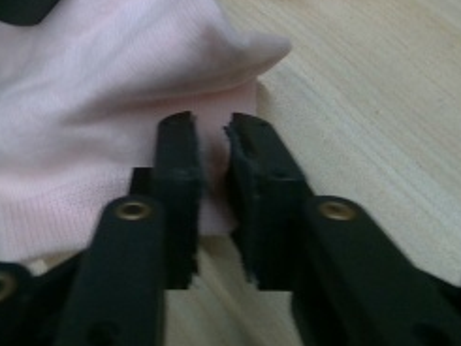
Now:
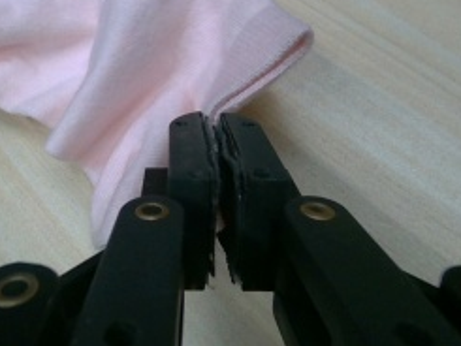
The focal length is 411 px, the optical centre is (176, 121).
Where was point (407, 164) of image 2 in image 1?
out of view
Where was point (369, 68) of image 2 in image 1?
out of view
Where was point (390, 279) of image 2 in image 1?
on the gripper
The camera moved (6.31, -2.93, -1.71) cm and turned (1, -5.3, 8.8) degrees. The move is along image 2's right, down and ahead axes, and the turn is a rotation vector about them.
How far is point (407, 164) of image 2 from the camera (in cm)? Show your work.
Match in image 1: out of view, so can't triangulate
Estimated depth ≈ 11.8 cm
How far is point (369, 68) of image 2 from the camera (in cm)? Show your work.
Match in image 1: out of view, so can't triangulate
Estimated depth ≈ 13.2 cm
